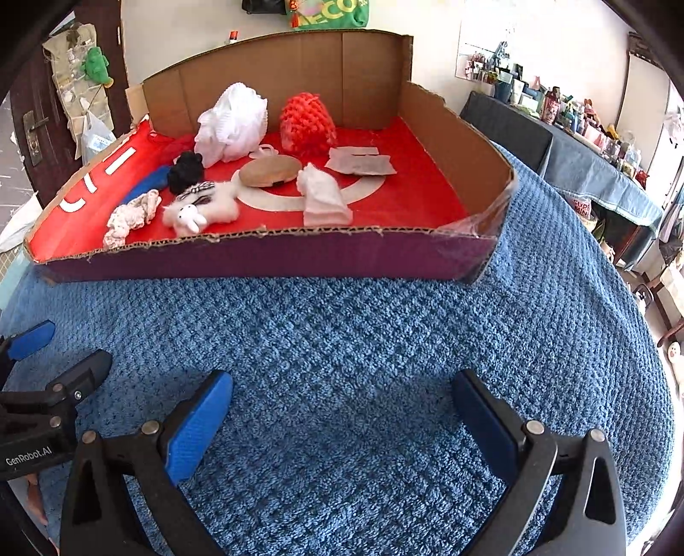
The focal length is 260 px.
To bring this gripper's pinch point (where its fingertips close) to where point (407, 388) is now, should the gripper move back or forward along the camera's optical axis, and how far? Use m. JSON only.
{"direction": "back", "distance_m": 0.027}

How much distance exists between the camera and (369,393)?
0.101m

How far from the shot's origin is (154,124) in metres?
0.243

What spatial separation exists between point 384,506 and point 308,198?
160 millimetres

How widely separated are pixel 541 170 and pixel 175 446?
0.978 m

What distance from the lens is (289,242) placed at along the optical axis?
101mm

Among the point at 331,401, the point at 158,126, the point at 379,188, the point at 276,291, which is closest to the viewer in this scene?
the point at 331,401

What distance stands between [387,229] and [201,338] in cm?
10.0

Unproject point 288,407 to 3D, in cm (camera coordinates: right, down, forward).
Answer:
(-2.2, 4.4, 9.7)

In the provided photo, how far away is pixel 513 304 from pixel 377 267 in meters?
0.082

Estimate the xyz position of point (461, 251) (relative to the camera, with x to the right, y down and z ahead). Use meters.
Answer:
(0.052, -0.020, 0.106)

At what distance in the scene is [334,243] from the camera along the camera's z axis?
0.102m

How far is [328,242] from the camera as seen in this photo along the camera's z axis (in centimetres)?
10.2

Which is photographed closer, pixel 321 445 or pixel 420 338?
pixel 321 445

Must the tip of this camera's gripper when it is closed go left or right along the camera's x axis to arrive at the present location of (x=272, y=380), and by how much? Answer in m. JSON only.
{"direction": "left", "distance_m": 0.031}

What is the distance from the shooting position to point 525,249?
0.514ft

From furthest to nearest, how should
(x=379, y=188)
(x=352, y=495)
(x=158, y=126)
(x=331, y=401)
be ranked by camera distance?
(x=158, y=126), (x=379, y=188), (x=331, y=401), (x=352, y=495)

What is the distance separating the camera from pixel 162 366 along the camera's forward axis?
0.105m

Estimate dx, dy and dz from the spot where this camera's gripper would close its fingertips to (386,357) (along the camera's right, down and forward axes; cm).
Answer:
(1.8, -1.0, -1.9)

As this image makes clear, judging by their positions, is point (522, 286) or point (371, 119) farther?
point (371, 119)

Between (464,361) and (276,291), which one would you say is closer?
(464,361)

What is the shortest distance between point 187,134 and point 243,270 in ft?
1.005

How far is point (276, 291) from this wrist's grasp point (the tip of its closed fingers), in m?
0.053

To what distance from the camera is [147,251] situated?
0.101 metres

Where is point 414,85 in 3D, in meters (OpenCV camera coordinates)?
(0.068, -0.200, 0.181)

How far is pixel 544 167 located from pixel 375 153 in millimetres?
749

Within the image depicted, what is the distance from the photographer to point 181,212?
0.143m
